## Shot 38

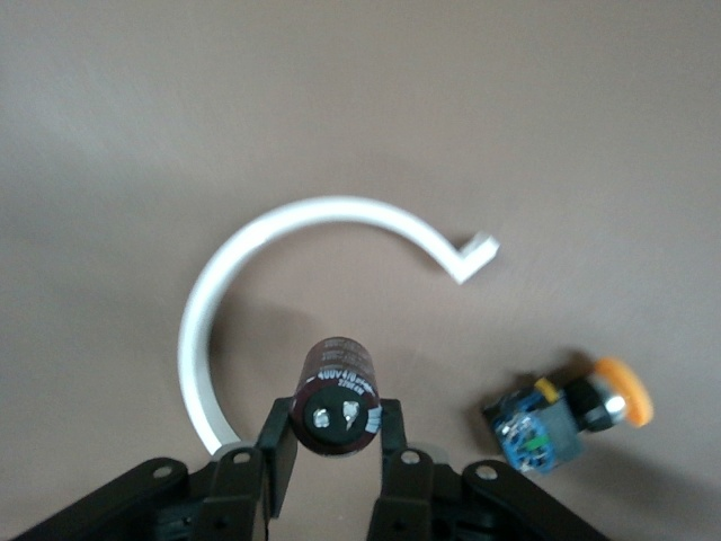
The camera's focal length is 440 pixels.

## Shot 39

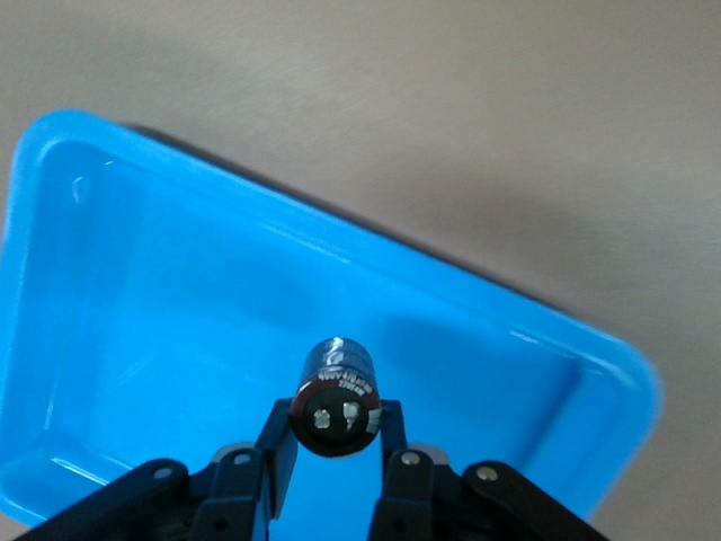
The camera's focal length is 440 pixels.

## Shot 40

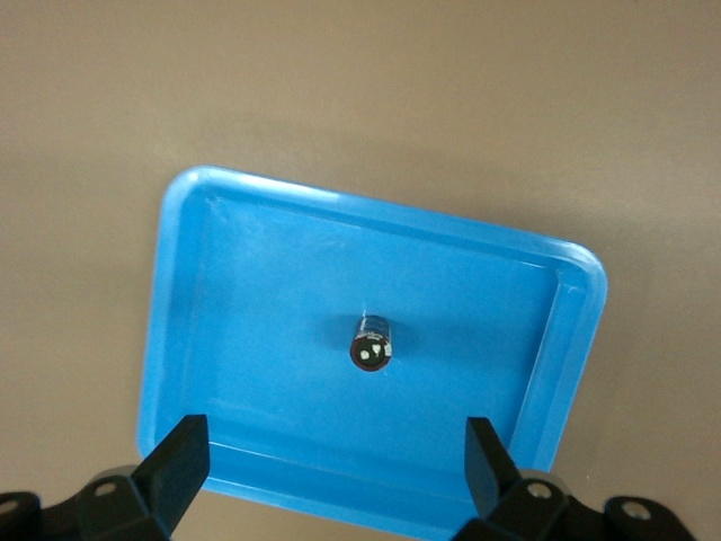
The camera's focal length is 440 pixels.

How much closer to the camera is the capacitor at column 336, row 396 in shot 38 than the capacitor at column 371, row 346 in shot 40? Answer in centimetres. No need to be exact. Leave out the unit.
17

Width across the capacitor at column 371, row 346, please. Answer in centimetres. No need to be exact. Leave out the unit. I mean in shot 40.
3

